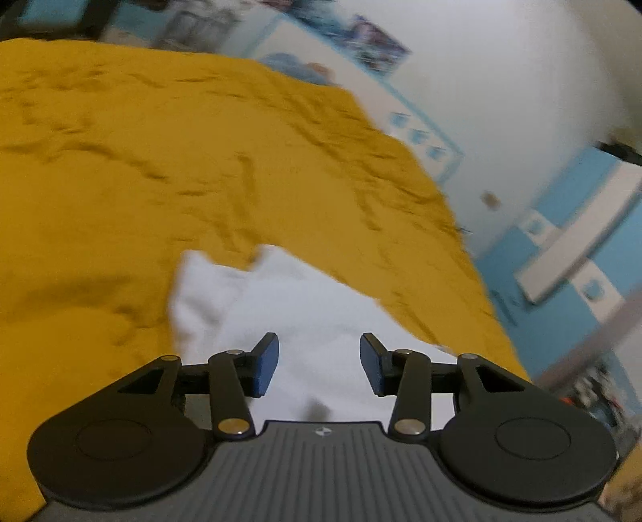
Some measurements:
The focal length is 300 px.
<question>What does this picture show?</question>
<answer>A black two-fingered gripper is held over a bed with a mustard-yellow cover and a piece of white fabric on it, with blue and white furniture in the background.</answer>
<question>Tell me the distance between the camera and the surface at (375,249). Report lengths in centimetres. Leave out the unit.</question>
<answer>53.5</answer>
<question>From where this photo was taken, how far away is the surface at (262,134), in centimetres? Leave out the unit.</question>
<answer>61.8</answer>
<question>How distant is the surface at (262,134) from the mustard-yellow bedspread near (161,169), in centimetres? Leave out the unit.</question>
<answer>38.7</answer>
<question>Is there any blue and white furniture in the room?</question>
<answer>Yes, there is.</answer>
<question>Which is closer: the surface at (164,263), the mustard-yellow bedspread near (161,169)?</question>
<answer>surface at (164,263)</answer>
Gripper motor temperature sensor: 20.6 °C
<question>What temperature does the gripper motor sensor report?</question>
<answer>The gripper motor sensor reports 20.6 °C.</answer>
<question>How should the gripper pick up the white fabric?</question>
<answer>Pinch a raised fold of the fabric between the fingers and lift it gently.</answer>
